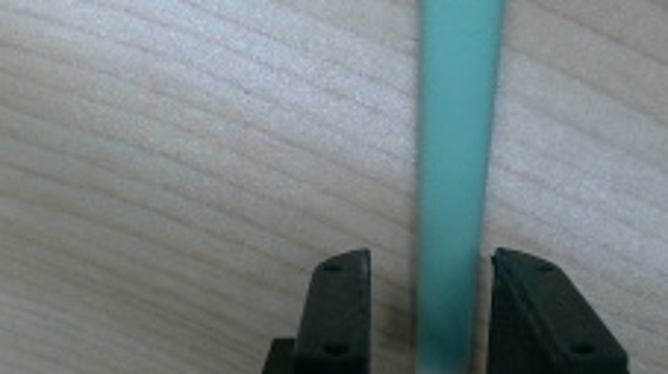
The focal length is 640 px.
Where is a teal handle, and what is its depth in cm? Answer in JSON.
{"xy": [445, 242], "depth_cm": 10.7}
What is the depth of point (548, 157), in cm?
11.6
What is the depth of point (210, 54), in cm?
11.5
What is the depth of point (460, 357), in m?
0.101
